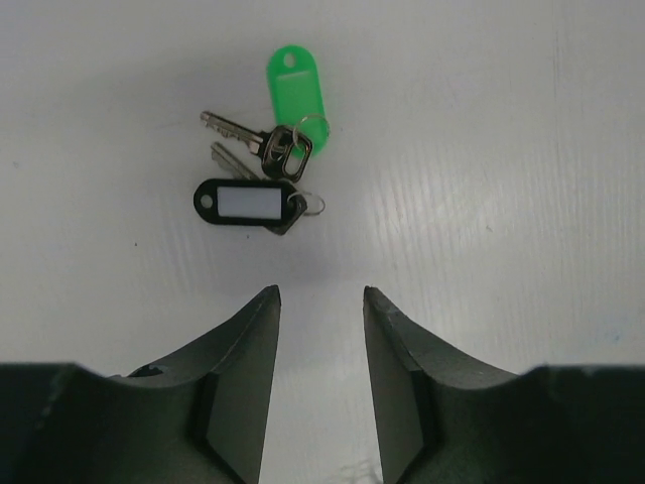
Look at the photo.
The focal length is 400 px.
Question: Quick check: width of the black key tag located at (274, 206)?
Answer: 2.1 cm.

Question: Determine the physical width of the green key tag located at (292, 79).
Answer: 2.2 cm.

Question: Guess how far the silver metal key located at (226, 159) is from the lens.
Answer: 18.4 cm.

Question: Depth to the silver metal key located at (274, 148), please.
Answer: 18.1 cm.

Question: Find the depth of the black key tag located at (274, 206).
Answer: 18.7 cm.

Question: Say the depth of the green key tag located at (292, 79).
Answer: 17.5 cm.

